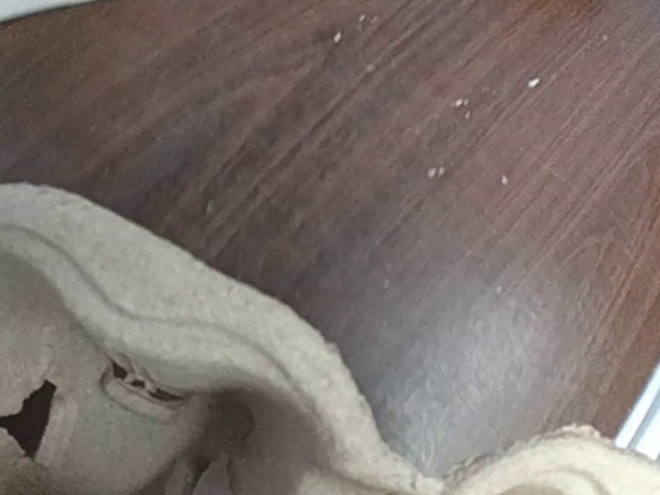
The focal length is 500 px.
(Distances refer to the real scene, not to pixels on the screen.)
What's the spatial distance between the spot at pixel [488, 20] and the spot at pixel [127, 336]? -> The direct distance between the spot at pixel [488, 20] and the spot at pixel [127, 336] works out to 300 mm.
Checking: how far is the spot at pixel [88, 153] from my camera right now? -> From where the picture was taken, the spot at pixel [88, 153] is about 216 mm away.
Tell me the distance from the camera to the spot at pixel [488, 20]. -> The camera's distance to the spot at pixel [488, 20] comes out to 290 mm.
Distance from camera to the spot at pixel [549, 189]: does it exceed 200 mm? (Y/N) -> Y
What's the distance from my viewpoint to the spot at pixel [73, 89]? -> Relative to the camera, the spot at pixel [73, 89] sits at a depth of 221 mm.
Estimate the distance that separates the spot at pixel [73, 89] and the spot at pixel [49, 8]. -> The distance of the spot at pixel [73, 89] from the spot at pixel [49, 8] is about 60 mm.
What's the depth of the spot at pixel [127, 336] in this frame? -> The spot at pixel [127, 336] lies at roughly 75 mm from the camera.
